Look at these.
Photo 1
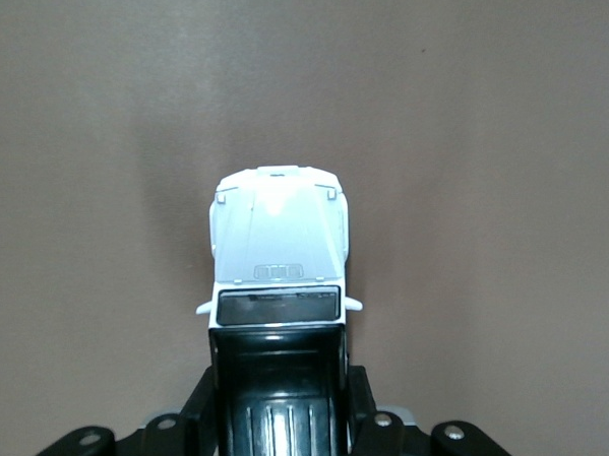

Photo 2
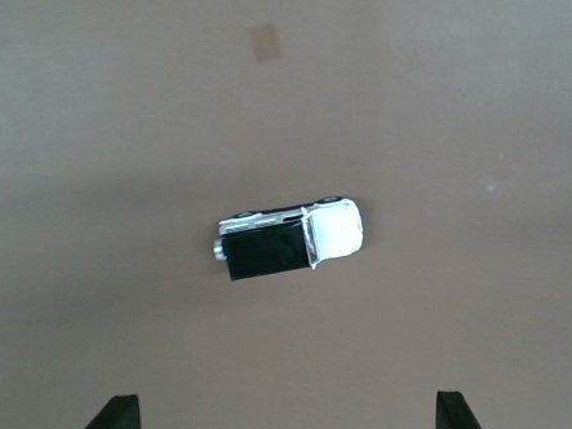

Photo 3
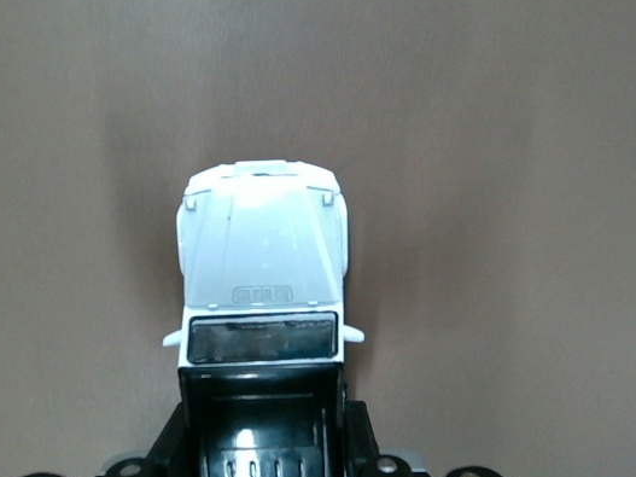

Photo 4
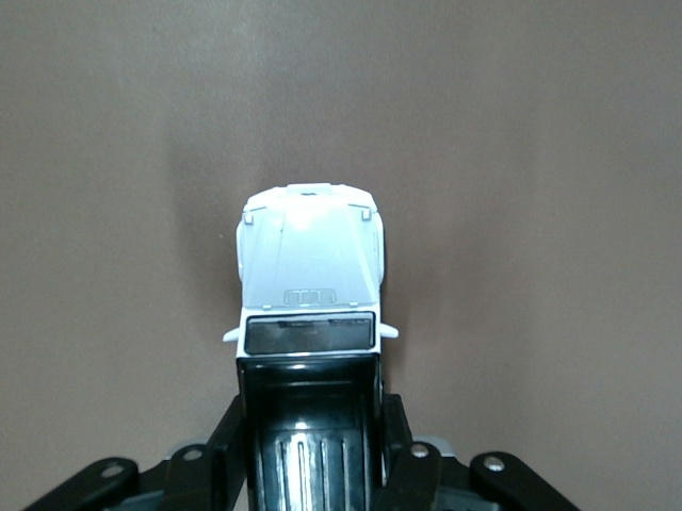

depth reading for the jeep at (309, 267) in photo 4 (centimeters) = 13.5
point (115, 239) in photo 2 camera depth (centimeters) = 48.0
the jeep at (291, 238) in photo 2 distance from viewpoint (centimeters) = 42.8
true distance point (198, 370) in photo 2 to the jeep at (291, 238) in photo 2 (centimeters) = 18.5
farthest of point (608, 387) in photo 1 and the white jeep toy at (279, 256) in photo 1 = point (608, 387) in photo 1
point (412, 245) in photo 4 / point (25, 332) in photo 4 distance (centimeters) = 15.9
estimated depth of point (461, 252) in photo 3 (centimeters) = 16.9
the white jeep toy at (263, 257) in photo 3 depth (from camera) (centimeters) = 13.1
